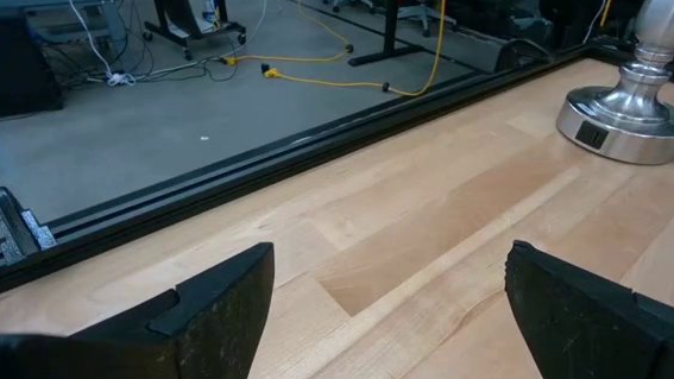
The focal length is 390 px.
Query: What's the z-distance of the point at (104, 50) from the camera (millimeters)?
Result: approximately 2577 mm
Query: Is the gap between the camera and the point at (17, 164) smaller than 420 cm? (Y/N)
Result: Y
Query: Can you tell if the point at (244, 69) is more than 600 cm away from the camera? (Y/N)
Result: N
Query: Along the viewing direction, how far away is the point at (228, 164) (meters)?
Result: approximately 0.344 m
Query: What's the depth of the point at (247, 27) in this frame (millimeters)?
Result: approximately 3282 mm
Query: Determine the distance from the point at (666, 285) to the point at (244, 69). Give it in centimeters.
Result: approximately 266.1 cm
